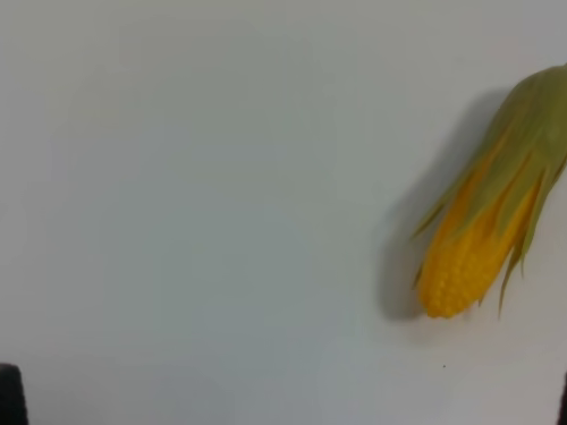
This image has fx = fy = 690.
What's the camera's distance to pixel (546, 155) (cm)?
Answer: around 40.3 centimeters
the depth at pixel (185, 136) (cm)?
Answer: around 46.1 centimeters
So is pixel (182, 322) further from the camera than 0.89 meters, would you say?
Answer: no
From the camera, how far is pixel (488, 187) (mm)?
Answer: around 395 millimeters
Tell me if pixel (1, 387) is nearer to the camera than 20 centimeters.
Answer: yes
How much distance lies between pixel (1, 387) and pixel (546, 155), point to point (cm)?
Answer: around 35.8 centimeters
